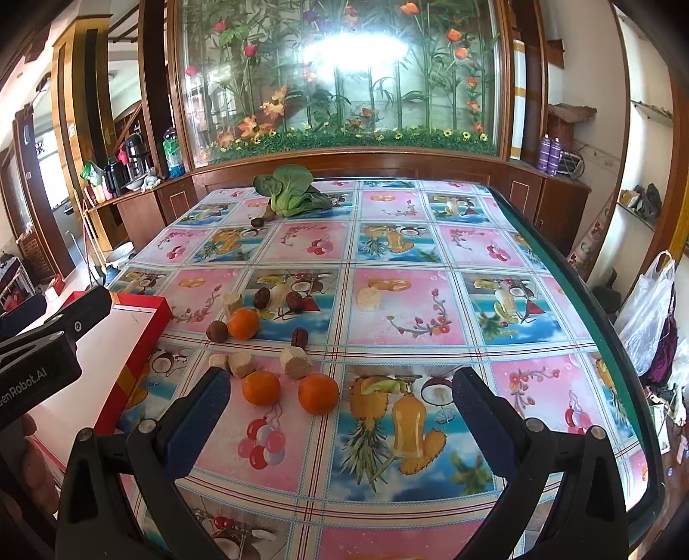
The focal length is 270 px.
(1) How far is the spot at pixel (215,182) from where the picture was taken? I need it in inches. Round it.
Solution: About 48 inches.
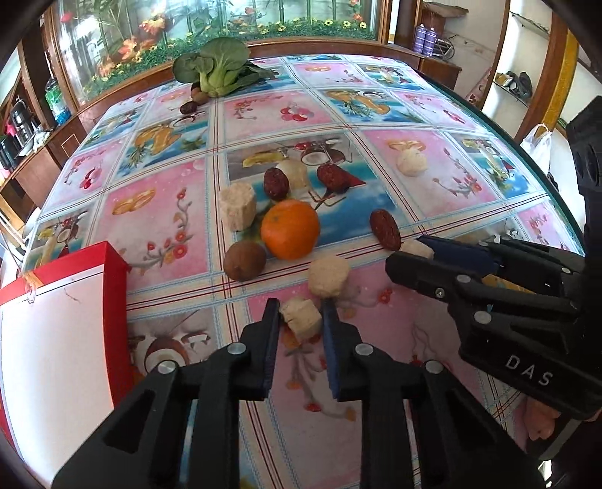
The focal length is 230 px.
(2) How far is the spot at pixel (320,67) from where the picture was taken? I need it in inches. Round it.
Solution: About 14 inches.
